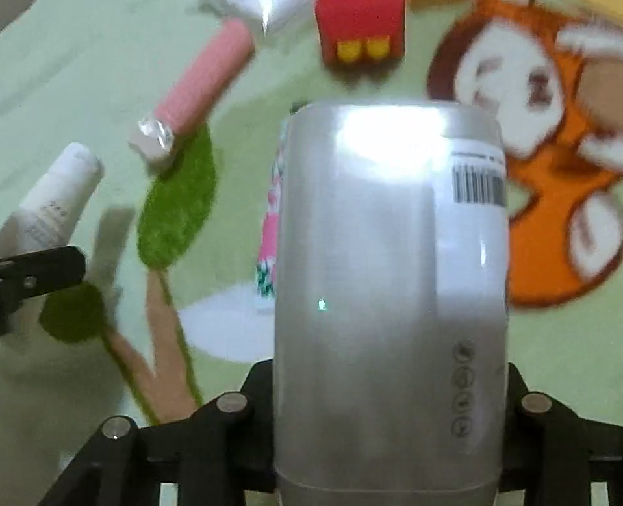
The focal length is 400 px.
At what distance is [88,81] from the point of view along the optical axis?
29.9 cm

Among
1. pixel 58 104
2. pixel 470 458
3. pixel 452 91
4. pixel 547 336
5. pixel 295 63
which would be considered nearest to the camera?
pixel 470 458

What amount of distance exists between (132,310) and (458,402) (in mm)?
210

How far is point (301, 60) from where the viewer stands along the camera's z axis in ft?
0.833

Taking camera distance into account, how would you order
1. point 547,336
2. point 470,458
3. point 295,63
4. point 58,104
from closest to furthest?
point 470,458 → point 547,336 → point 295,63 → point 58,104

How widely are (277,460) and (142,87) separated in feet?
0.972

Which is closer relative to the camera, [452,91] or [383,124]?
[383,124]

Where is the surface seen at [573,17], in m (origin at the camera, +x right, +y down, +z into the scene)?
(0.196, -0.181, 0.218)

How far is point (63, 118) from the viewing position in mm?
294

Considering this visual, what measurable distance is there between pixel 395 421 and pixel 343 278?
0.029 m

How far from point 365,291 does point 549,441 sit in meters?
0.049

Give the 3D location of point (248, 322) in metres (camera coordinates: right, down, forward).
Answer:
(-0.034, 0.037, 0.211)

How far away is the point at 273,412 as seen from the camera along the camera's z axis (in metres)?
0.081

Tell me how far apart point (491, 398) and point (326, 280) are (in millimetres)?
40

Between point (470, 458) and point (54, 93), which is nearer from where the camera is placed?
point (470, 458)

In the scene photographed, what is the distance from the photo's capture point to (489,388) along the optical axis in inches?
2.72

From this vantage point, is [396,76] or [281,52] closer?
[396,76]

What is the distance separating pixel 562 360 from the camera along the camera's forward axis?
0.162 m

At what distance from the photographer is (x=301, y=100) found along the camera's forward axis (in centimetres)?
24.5

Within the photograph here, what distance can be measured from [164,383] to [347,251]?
0.584 feet

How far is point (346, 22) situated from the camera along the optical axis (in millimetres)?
215

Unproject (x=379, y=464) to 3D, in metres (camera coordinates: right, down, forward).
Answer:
(0.011, 0.042, 0.070)

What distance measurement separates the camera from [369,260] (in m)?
0.074
